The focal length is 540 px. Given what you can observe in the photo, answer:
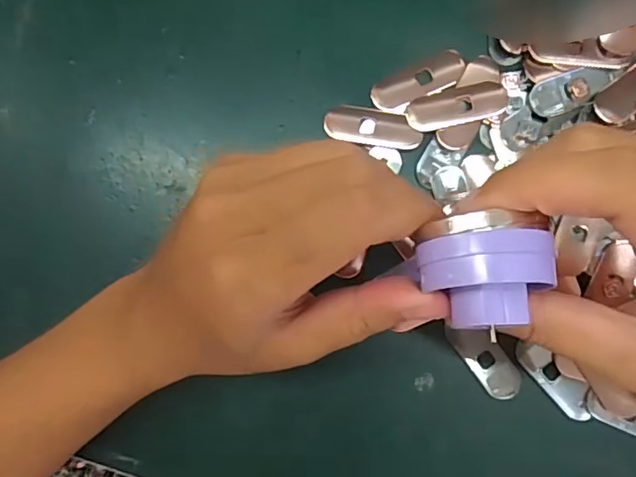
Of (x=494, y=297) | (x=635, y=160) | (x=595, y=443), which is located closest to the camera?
(x=635, y=160)

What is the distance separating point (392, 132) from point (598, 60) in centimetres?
10.8

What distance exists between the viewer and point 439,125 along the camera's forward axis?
0.905 ft

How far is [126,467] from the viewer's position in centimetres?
27.2

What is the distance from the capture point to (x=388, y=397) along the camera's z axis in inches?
10.75

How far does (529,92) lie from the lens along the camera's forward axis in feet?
0.895

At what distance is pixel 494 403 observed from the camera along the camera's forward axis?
268mm

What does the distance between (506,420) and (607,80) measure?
0.584 feet

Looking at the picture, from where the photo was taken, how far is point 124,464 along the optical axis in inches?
10.69

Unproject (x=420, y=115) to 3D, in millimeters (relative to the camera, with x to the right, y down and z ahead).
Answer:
(53, -64, 277)

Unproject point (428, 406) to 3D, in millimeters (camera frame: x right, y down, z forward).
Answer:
(56, 85, 271)

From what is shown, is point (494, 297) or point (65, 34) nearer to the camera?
point (494, 297)

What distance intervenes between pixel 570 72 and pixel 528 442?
0.187 meters

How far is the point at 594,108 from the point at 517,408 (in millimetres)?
154

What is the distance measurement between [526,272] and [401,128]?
0.144 m

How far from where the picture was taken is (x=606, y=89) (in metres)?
0.270

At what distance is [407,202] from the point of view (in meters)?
0.150

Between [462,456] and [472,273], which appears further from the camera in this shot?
[462,456]

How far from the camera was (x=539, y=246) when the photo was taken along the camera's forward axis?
15.1 centimetres

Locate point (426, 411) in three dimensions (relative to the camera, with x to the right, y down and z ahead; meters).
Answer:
(0.055, 0.088, 0.271)

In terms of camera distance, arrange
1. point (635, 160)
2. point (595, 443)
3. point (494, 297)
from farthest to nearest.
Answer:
point (595, 443) > point (494, 297) > point (635, 160)

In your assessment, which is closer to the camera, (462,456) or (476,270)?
(476,270)

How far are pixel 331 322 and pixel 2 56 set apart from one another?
0.253 m
